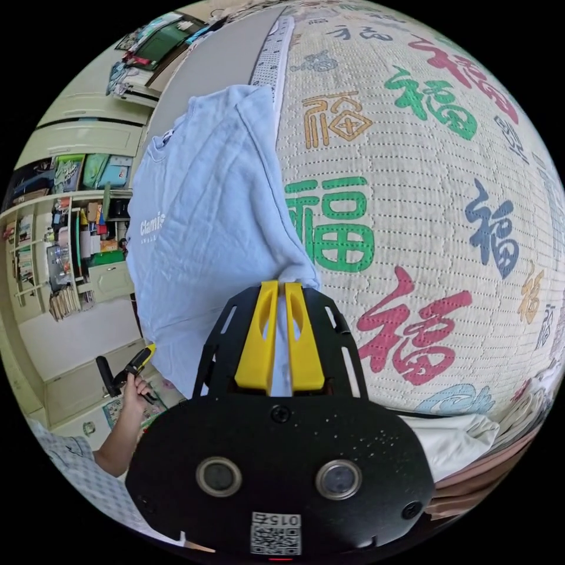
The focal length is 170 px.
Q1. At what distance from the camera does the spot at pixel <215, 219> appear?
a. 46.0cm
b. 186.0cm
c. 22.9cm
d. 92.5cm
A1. c.

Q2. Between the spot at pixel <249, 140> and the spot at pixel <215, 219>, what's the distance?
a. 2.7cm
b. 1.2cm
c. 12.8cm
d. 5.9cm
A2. c.

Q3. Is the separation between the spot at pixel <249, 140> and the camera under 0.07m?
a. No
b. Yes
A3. a.

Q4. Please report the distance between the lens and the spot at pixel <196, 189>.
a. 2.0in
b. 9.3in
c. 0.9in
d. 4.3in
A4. b.

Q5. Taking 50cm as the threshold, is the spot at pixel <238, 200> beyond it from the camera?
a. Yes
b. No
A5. b.

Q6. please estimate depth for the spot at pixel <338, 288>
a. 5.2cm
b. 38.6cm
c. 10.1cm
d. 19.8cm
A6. d.

